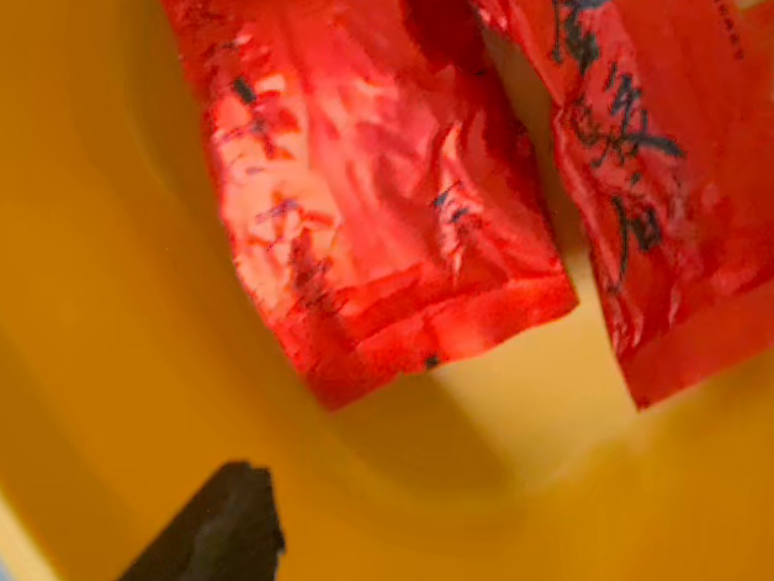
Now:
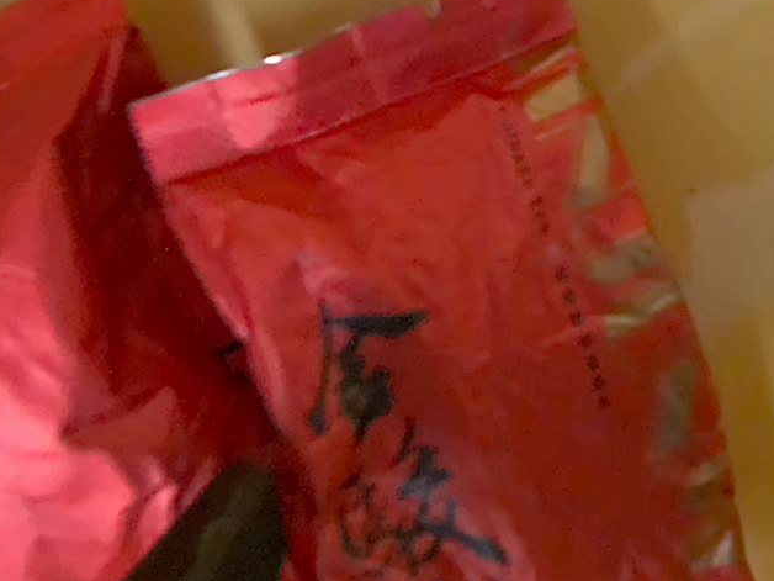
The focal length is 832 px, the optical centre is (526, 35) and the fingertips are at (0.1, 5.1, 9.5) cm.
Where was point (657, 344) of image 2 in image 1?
[771, 15]
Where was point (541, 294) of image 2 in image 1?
out of view
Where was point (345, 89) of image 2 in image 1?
out of view
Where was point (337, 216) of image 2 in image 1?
out of view
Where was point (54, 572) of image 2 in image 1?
[390, 179]
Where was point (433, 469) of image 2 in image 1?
[630, 90]
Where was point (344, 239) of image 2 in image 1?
out of view
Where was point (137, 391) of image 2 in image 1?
[437, 62]
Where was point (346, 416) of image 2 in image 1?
[573, 58]
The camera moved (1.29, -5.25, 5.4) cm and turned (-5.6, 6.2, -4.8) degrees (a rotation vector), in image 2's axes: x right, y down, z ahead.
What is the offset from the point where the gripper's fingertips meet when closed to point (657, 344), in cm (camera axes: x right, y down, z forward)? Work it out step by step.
Match in image 1: (771, 15)
Lens distortion: small
Corrected for the turn = (771, 15) rotated by (5.6, -6.2, 4.8) degrees = (681, -49)
Shift in y = -49 - 344 = -393 px
Pixels from centre = -49 - 35 = -84 px
Depth = (focal length * move down - pixels from centre * move ahead) / shift = (832 * (-5.25) - (-84) * 5.4) / (-393) = (-4368 - (-453.6)) / (-393) = -3914.4 / (-393) = 10.0 cm
Right of the camera: about 1.6 cm
Down from the camera: about 3.5 cm
Offset = (right, down, depth) - fingertips = (1.6, 3.5, 10.0) - (0.1, 5.1, 9.5) = (1.5, -1.6, 0.5) cm
Would closing now pinch that exact spot? maybe
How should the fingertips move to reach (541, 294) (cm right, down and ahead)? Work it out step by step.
Match in image 1: out of view, so can't triangulate
Depth: about 10.2 cm
Right of the camera: about 0.2 cm
Down from the camera: about 3.0 cm
Offset = (right, down, depth) - fingertips = (0.2, 3.0, 10.2) - (0.1, 5.1, 9.5) = (0.1, -2.1, 0.7) cm
Would closing now pinch that exact spot? no
